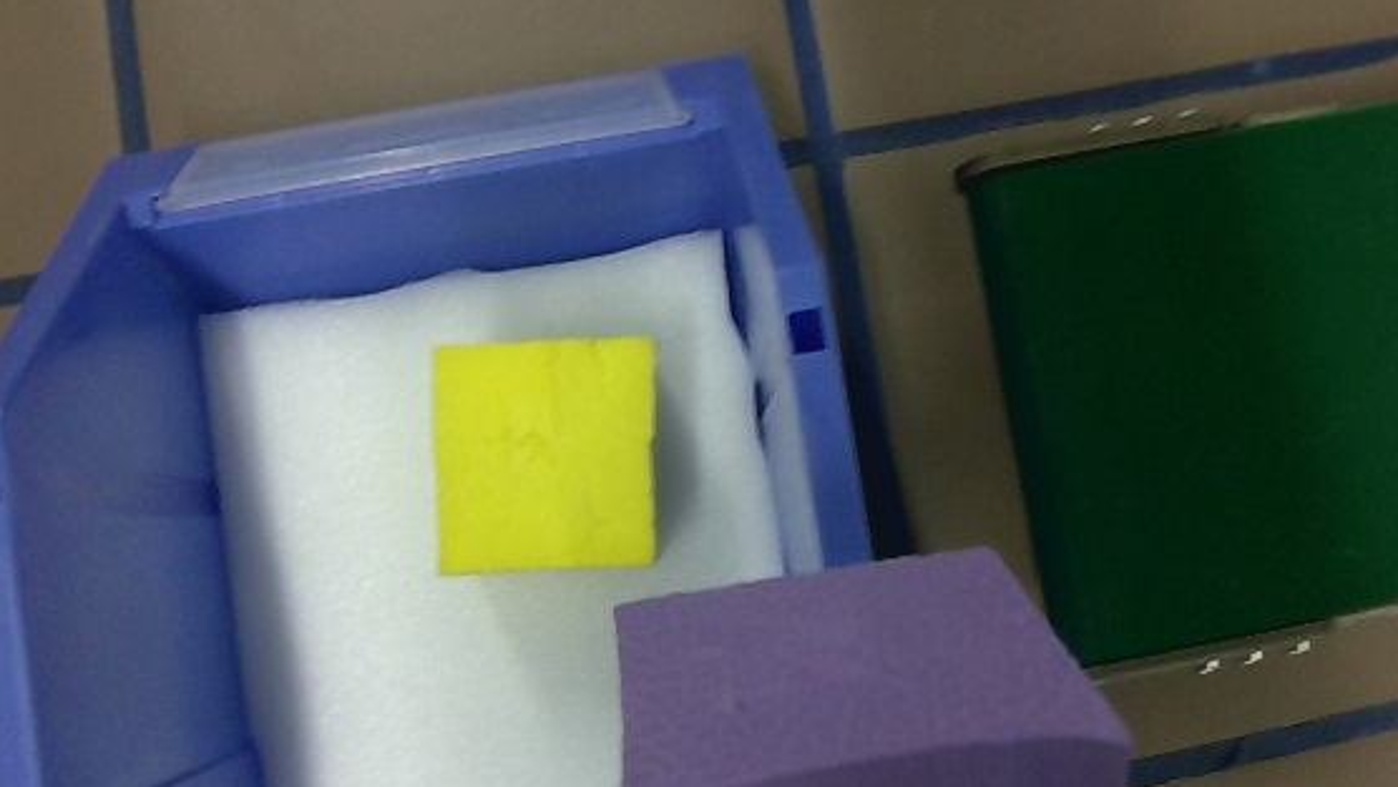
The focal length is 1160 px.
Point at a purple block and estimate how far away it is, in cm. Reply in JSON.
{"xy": [876, 770], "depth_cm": 12.1}
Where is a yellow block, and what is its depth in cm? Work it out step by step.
Location: (546, 421)
Endpoints: (542, 343), (553, 567)
Size in the image = sqrt((553 - 542)**2 + (567 - 343)**2) = 224 px
True size ~ 6.1 cm
Distance from the camera = focal length * true size / size in the image = 1160 * 6.1 / 224 = 31.6 cm
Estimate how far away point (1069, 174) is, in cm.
35.1
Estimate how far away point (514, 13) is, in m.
0.418
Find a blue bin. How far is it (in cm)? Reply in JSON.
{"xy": [94, 539], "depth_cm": 29.8}
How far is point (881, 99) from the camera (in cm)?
42.1
